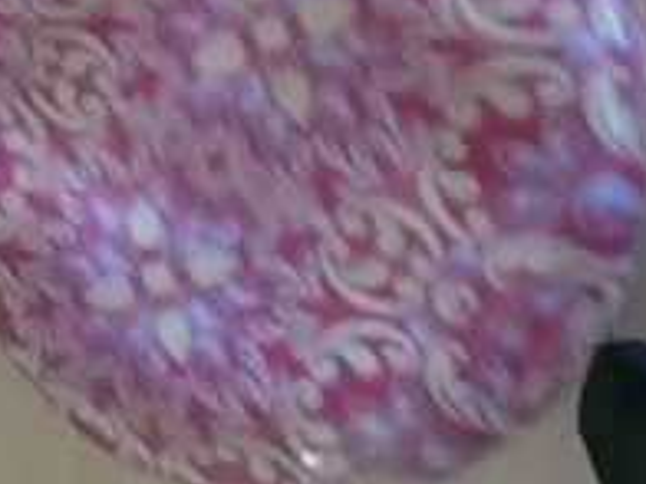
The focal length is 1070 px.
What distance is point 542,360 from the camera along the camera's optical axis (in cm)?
8.3

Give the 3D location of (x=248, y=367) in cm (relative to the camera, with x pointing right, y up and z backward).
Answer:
(-0.6, -1.0, -8.8)

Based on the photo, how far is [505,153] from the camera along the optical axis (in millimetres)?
80

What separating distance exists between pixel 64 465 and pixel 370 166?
8.3cm

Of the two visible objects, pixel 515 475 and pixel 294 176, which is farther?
pixel 515 475

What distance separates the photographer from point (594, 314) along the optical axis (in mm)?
82

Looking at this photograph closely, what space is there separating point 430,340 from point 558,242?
0.47 inches

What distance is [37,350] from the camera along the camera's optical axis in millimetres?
95

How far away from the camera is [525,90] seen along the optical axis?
0.258ft

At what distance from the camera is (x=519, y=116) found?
79mm

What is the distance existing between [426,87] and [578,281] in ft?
0.06

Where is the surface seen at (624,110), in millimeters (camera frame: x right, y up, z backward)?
(20, 9, -80)

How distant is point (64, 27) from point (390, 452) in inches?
1.70

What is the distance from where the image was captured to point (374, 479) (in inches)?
3.47

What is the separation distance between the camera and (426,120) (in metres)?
0.08

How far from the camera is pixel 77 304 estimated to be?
0.09 meters

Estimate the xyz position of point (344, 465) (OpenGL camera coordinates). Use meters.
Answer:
(0.001, -0.018, -0.088)

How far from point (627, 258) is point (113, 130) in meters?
0.04
